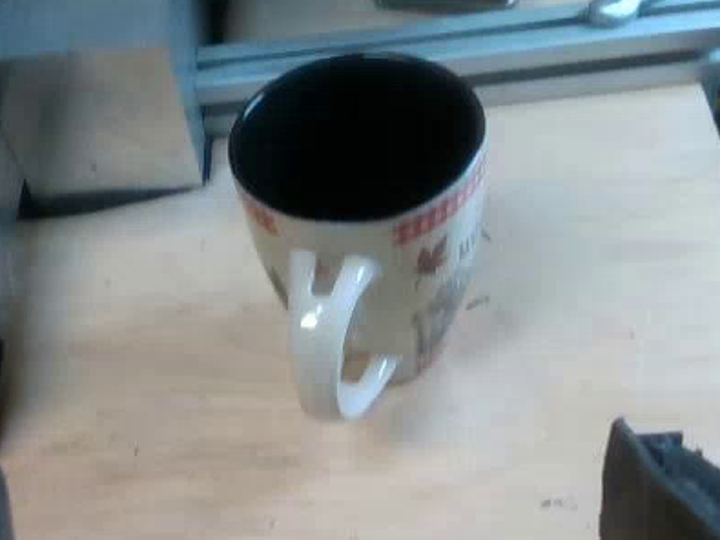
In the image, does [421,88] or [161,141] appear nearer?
[421,88]

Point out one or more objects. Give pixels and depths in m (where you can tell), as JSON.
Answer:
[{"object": "rail", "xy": [491, 41], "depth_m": 0.508}, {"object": "mug", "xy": [363, 214]}]

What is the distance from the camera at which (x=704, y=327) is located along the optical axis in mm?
419

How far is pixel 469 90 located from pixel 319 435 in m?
0.133

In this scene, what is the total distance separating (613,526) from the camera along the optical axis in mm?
111

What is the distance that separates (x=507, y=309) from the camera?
43.5cm

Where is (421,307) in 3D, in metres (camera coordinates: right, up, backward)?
(0.021, -0.012, -0.371)

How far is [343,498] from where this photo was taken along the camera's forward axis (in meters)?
0.382

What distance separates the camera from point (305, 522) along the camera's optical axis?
37.6 centimetres

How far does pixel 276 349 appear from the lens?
17.02 inches

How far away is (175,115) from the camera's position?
47.3 centimetres

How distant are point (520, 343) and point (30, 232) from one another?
22.6 cm

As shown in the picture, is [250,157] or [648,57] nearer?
[250,157]

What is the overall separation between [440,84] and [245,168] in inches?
2.82

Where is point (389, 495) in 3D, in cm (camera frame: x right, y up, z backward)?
(1.0, -7.7, -38.1)

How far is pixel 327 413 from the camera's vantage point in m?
0.349

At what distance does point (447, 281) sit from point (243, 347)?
10.2 cm
